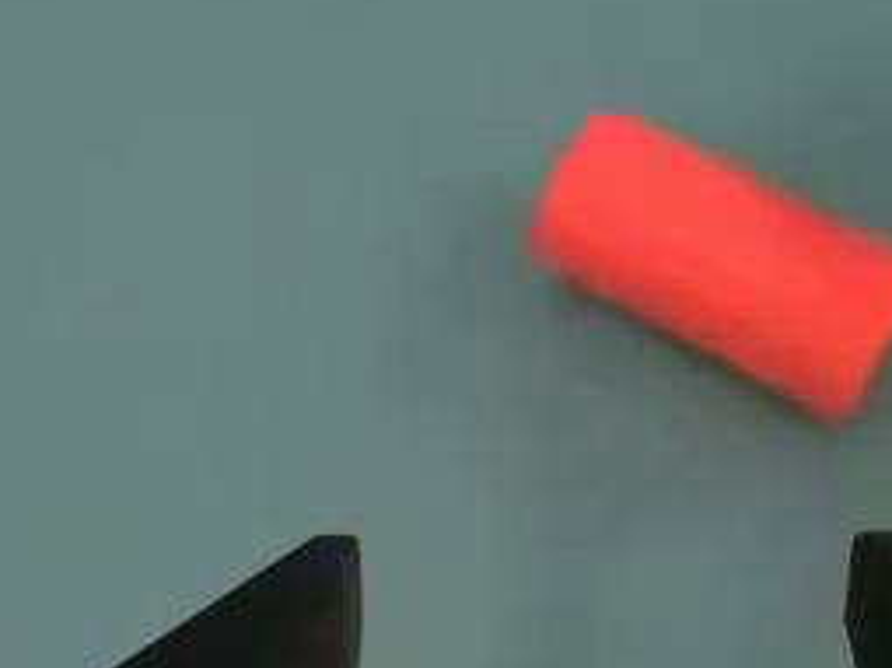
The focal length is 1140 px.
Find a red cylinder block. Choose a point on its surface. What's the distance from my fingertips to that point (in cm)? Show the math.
Where the fingertips would meet: at (632, 594), depth ≈ 10.9 cm
Red cylinder block: at (785, 288), depth ≈ 17.9 cm
Ahead = object depth - fingertip depth = 17.9 - 10.9 = 7.0 cm
Right of the fingertips ≈ 3.1 cm
Down from the fingertips ≈ -3.6 cm
Total distance = √(ahead² + right² + down²) = √(7.0² + 3.1² + (-3.6)²) = 8.5 cm
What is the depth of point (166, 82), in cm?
23.3
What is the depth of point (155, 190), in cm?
22.5
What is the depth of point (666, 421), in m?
0.200
